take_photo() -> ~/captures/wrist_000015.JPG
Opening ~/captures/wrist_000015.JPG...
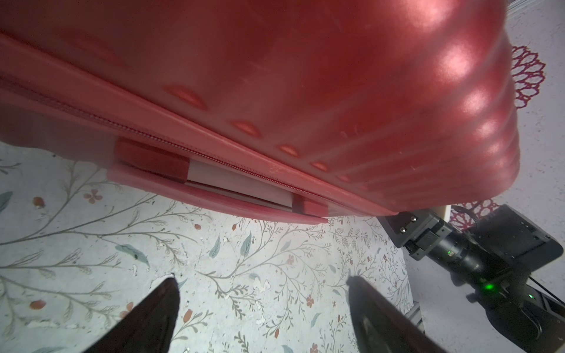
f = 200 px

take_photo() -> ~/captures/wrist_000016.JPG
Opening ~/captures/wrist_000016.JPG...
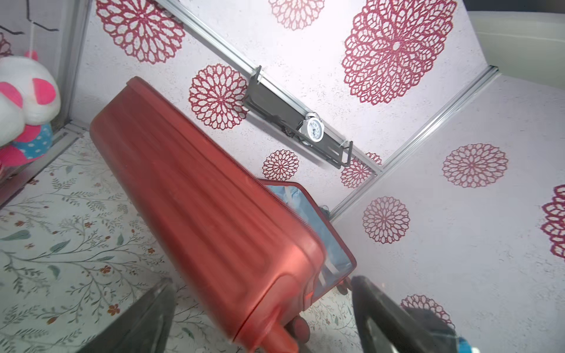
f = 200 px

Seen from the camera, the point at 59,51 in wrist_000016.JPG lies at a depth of 461 mm.
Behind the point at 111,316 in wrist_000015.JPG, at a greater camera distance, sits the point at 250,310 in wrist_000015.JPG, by 80 mm.
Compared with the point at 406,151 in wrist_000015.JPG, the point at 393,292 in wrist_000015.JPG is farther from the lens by 423 mm.
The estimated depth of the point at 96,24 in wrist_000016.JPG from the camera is 470 mm.
